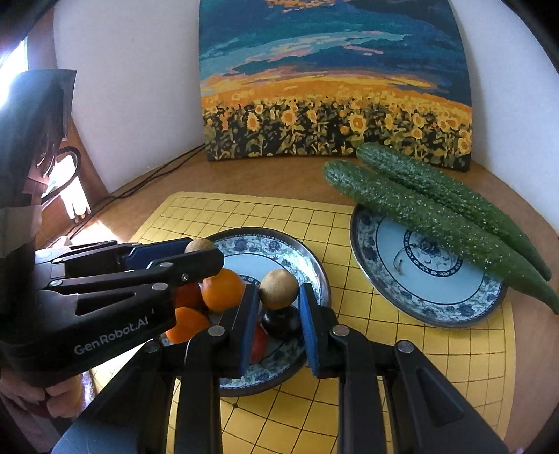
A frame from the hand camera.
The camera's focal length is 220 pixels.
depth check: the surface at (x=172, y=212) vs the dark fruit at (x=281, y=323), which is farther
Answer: surface at (x=172, y=212)
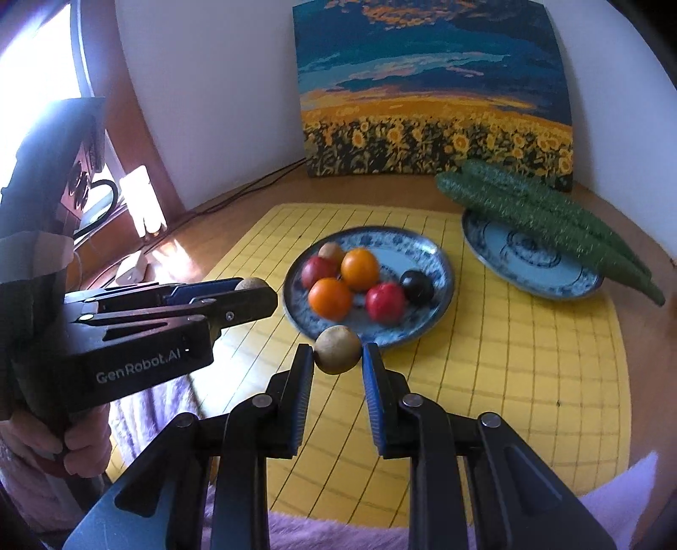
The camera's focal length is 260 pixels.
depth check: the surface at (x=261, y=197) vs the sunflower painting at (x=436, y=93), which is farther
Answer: surface at (x=261, y=197)
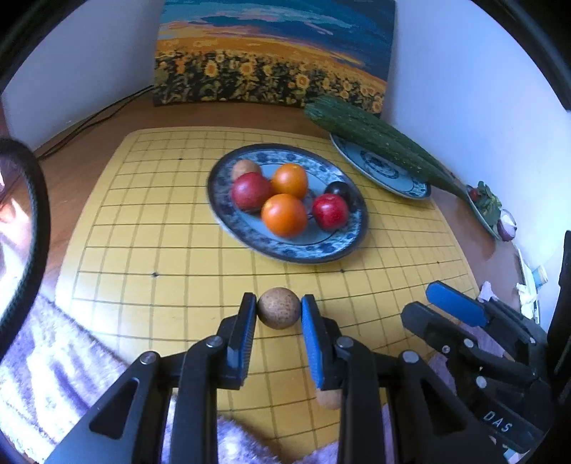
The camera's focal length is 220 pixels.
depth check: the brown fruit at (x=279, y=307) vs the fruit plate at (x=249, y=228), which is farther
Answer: fruit plate
